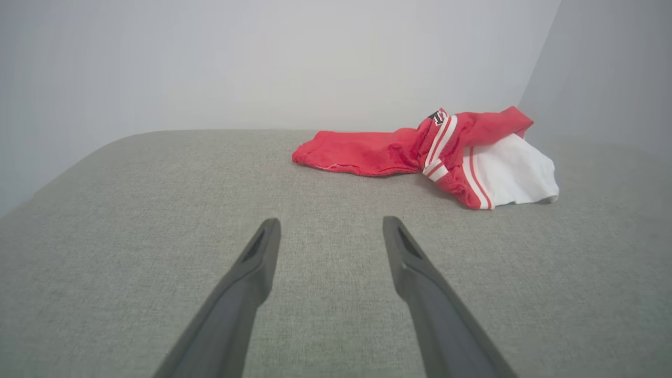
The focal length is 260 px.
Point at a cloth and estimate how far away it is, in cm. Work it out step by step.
Position in the image: (468, 148)
Edge pixels: (295, 162), (546, 157)
Size in the image = sqrt((546 - 295)**2 + (162 - 157)**2) = 251 px
True size ~ 29.9 cm
Depth = focal length * true size / size in the image = 260 * 29.9 / 251 = 31.0 cm
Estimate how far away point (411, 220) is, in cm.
25.9
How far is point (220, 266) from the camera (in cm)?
21.4
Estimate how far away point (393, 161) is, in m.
0.317
